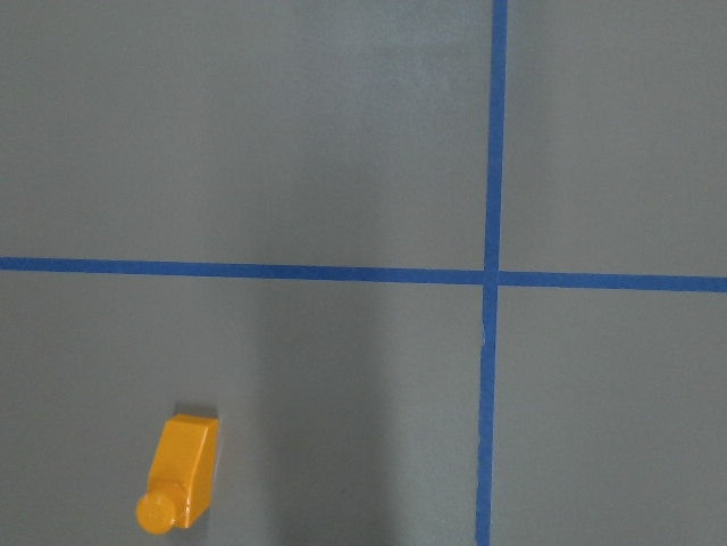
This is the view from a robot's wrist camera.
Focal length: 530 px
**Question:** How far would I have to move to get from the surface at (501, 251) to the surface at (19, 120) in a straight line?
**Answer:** distance from the surface at (501, 251) to the surface at (19, 120) is roughly 14.6 in

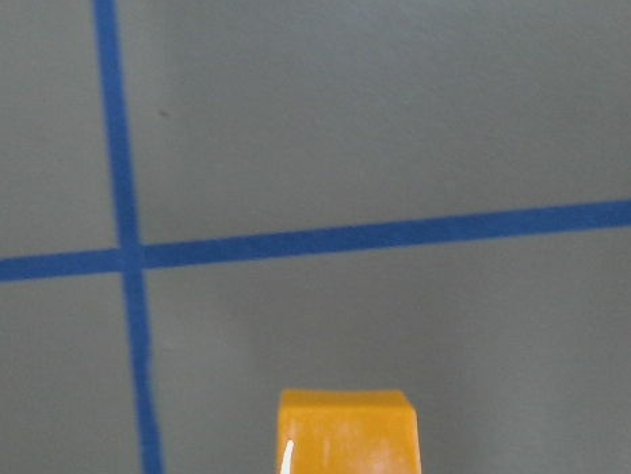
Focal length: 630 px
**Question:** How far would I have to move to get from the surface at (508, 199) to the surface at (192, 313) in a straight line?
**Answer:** distance from the surface at (508, 199) to the surface at (192, 313) is roughly 5.2 in

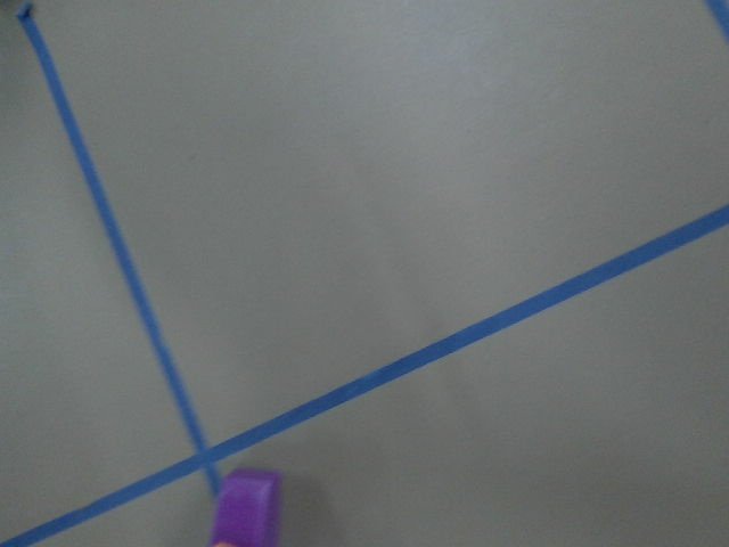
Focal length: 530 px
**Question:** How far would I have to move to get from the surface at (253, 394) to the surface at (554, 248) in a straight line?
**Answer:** distance from the surface at (253, 394) to the surface at (554, 248) is roughly 8.3 in

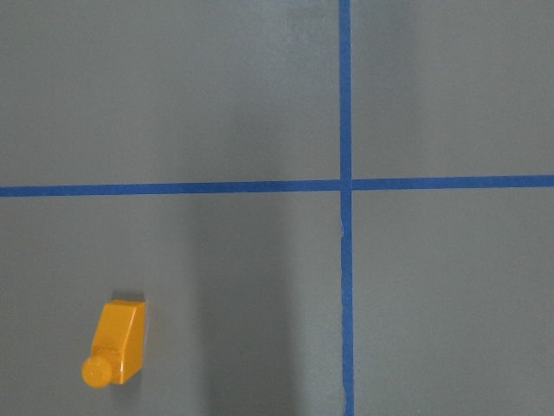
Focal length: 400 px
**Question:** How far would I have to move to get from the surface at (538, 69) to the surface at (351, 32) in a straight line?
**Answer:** distance from the surface at (538, 69) to the surface at (351, 32) is roughly 6.3 in

